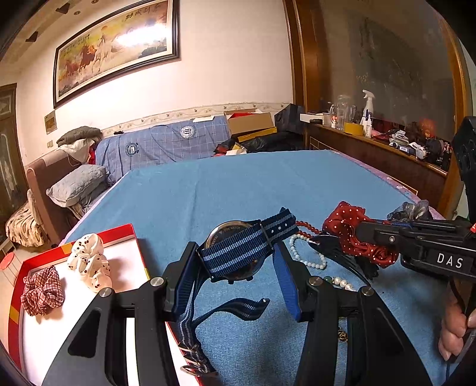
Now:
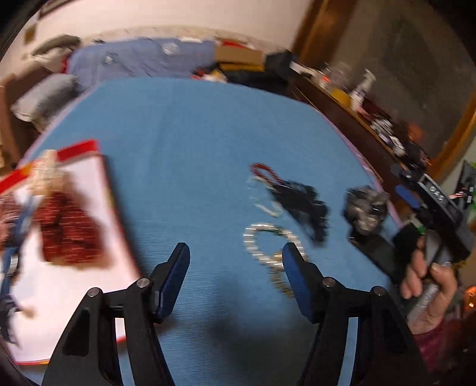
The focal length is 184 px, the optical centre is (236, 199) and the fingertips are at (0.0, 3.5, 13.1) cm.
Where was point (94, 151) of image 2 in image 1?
[133, 234]
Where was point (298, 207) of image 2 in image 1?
[340, 251]
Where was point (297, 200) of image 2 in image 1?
[337, 244]
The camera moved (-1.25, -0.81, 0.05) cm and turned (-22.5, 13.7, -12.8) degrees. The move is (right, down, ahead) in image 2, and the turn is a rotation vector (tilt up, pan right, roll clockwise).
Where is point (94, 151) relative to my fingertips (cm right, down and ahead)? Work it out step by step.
Same point in image 1: (133, 234)
Lens distortion: too large to triangulate
Estimated depth ≈ 21.7 cm
Right of the camera ≈ -22.3 cm
Down from the camera ≈ -7.5 cm
Offset = (right, down, depth) - fingertips = (-22.3, -7.5, 21.7) - (0.0, 3.5, 13.1) = (-22.3, -11.0, 8.6) cm
Between the fingers? no
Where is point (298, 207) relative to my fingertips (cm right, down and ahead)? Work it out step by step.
Same point in image 1: (340, 251)
Lens distortion: too large to triangulate
Estimated depth ≈ 26.1 cm
Right of the camera ≈ 9.2 cm
Down from the camera ≈ 1.2 cm
Offset = (right, down, depth) - fingertips = (9.2, 1.2, 26.1) - (0.0, 3.5, 13.1) = (9.2, -2.3, 13.0) cm
Between the fingers? no
